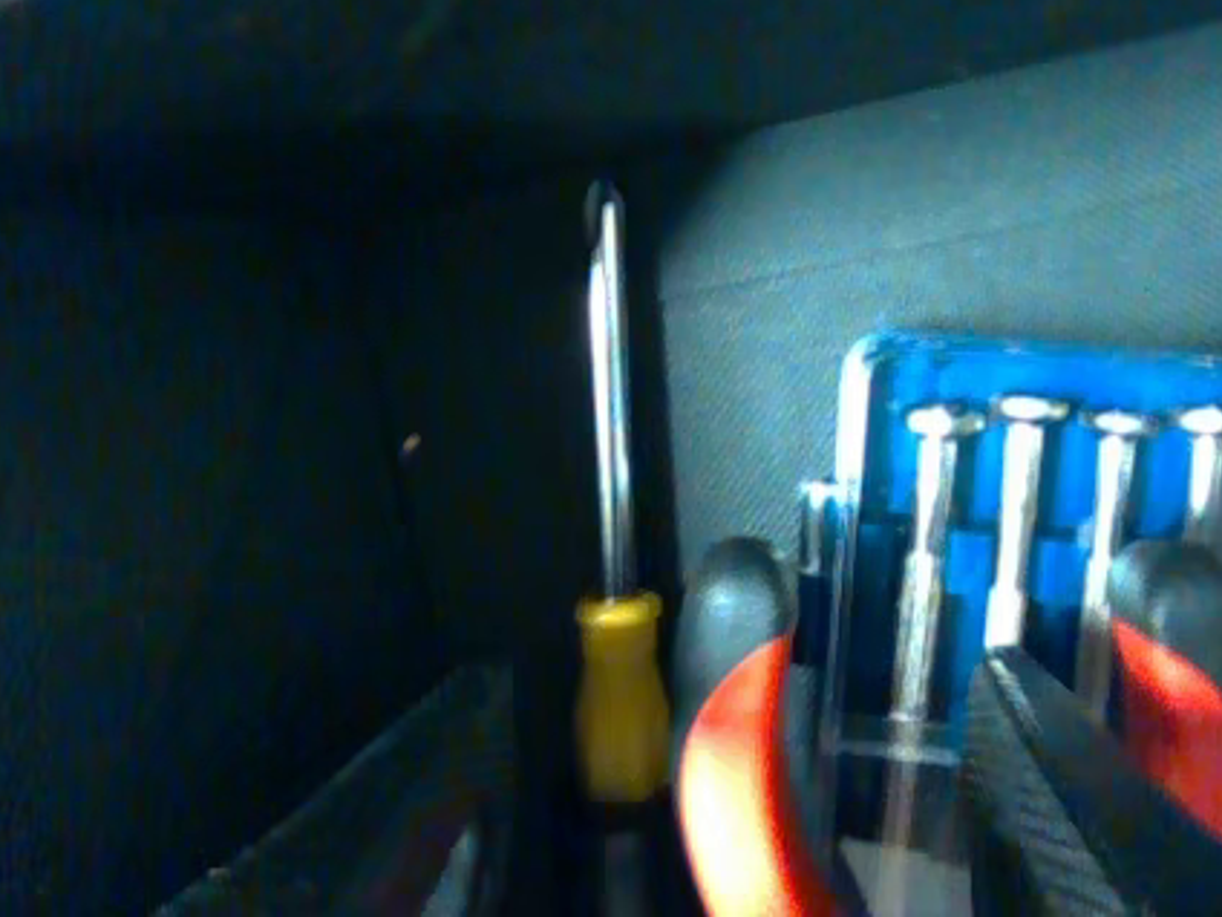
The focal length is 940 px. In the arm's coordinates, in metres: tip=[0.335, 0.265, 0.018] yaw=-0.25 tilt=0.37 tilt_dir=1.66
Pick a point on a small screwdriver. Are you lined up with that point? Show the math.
Small screwdriver: at (623, 719)
Spot straight below the gripper: (687, 737)
Gap right in the image ≈ -0.011 m
Gap up in the image ≈ -0.007 m
Image right, in the arm's axes = (cos(yaw), sin(yaw)) = (cos(-0.25), sin(-0.25)) = (0.969, -0.247)
Image up, in the arm's axes = (-sin(yaw), cos(yaw)) = (0.247, 0.969)
Move = gap right × image right + gap up × image up = -0.011 × (0.969, -0.247) + (-0.007) × (0.247, 0.969) = (-0.012, -0.004) m
Goal = tip + move = (0.335, 0.265) + (-0.012, -0.004) = (0.323, 0.261) m
Distance to move = √((-0.012)² + (-0.004)²) = 0.013 m
Lined up (within 0.02 m)? 0.013 < 0.02, so yes
